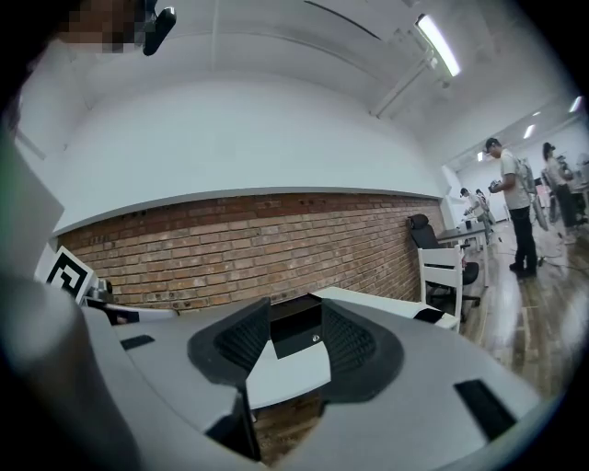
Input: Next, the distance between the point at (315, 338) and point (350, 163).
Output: 1209mm
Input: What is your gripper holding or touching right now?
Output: Nothing, it's empty.
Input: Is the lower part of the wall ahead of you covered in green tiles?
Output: No, it's brick.
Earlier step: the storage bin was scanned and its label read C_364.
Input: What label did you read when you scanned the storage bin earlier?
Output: The storage bin's label read C_364.
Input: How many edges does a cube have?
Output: A cube has twelve edges.
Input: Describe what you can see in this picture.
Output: A wide, round-edged view shows a gripper with two dark ridged fingers in front of a brick and white wall, with an office chair and several people standing in a bright room on the right.
